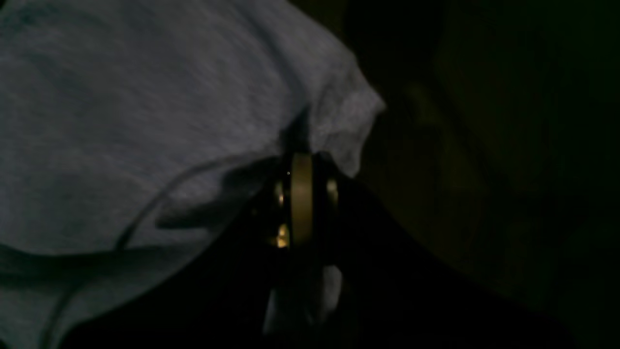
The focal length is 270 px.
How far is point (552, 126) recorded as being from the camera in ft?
0.402

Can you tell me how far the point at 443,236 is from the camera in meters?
0.128

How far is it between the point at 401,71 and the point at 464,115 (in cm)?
3.6

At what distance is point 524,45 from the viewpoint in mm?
120

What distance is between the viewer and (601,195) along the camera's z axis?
125 millimetres

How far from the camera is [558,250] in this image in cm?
12.7

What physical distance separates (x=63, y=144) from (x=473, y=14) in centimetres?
20.0

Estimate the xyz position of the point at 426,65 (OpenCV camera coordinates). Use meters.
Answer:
(0.053, -0.051, 0.122)

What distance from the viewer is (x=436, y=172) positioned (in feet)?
0.413

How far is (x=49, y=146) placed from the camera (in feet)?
0.405

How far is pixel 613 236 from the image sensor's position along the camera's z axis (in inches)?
4.95

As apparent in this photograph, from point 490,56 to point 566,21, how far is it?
0.124 feet

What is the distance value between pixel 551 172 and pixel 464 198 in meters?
0.042

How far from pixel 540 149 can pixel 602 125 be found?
0.031 meters

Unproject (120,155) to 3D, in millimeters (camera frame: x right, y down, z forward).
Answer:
(-89, -9, 125)

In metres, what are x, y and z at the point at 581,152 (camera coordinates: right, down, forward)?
(0.128, -0.010, 0.123)

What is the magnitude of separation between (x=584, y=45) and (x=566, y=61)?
1.1cm

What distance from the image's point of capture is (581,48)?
120 mm
